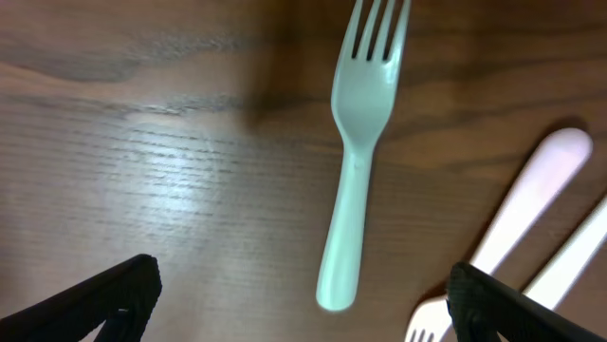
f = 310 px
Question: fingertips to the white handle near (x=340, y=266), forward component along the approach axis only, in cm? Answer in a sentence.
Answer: In the gripper's forward direction, the gap from the tips to the white handle near (x=340, y=266) measures 5.5 centimeters.

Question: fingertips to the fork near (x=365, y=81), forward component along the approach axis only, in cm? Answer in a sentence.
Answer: In the gripper's forward direction, the gap from the tips to the fork near (x=365, y=81) measures 5.6 centimeters.

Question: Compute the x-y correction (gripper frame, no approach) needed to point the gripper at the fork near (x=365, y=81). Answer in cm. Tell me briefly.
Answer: Shift 2.6 centimeters right and 5.2 centimeters up.

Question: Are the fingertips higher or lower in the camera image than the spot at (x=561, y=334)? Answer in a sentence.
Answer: The fingertips are higher in the camera image.

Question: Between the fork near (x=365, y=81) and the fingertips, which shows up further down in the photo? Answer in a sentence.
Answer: In the photo, the fingertips appear further down.

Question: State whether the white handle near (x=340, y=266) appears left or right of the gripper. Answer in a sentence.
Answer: For alignment with the white handle near (x=340, y=266), the direction of travel is right.

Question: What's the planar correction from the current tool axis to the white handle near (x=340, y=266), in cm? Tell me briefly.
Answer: Move the gripper 2.1 centimeters right and 4.3 centimeters down.

